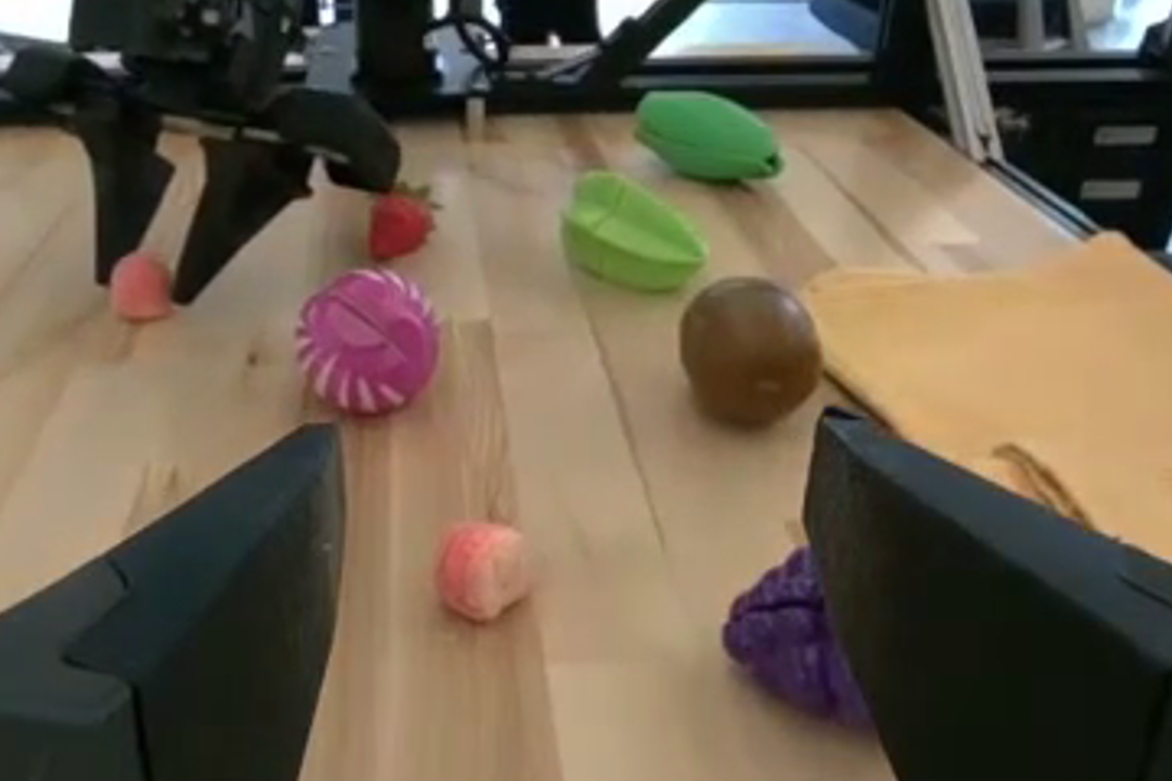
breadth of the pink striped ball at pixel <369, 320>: 5.3 centimeters
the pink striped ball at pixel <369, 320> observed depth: 39.3 centimeters
